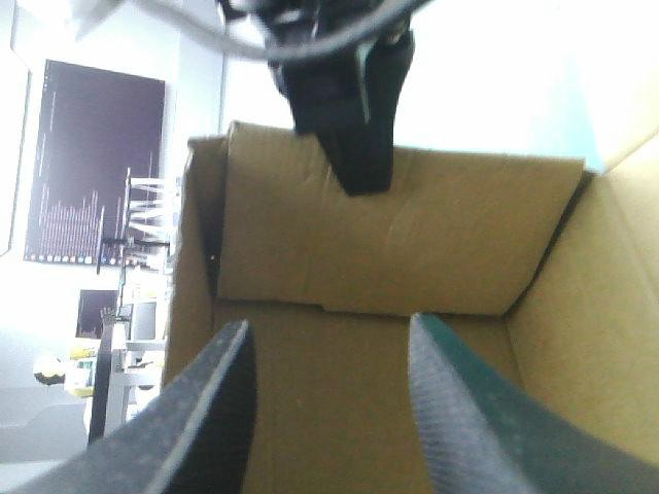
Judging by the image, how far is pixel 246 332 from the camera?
109 millimetres

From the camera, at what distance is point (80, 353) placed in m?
2.405

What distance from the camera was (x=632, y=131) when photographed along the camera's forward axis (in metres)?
0.239

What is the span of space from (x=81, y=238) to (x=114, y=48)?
5.477 feet

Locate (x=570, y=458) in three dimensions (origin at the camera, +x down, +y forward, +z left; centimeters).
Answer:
(2.9, 6.4, -3.0)

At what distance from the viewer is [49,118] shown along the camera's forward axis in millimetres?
4273

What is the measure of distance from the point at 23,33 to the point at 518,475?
5.087 metres

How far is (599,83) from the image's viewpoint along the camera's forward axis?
0.845ft

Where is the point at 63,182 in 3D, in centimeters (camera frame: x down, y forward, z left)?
(-33.1, 434.8, 222.0)

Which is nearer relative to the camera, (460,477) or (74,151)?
(460,477)

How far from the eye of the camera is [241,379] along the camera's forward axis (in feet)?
0.337

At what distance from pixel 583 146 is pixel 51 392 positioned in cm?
565.4

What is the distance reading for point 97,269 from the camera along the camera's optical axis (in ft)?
15.345

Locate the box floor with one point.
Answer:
(341, 381)

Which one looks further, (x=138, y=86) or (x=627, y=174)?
(x=138, y=86)

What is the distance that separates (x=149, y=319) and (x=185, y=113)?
1.694 meters

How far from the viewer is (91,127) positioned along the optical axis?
436.1 centimetres

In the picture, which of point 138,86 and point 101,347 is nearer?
point 101,347
